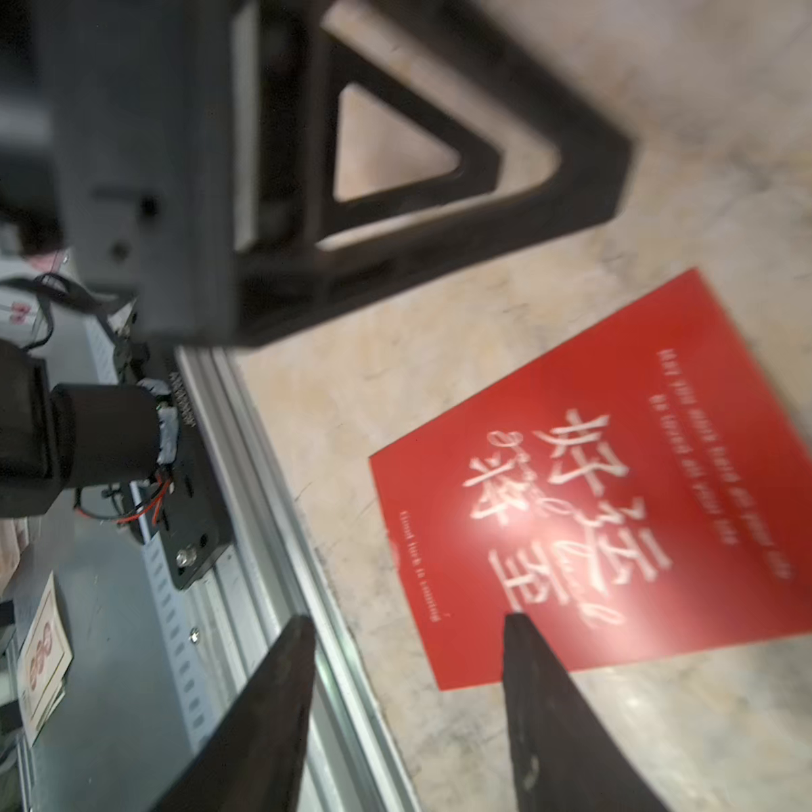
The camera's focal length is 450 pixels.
In this photo, the way the red card at pixel x=613, y=500 must go, left or right, to reach the white card at pixel x=44, y=655 is left.
the red card at pixel x=613, y=500 is the destination; in depth from the camera, the white card at pixel x=44, y=655 goes closer
Vertical direction of the red card at pixel x=613, y=500 from the white card at pixel x=44, y=655 in the frame: up
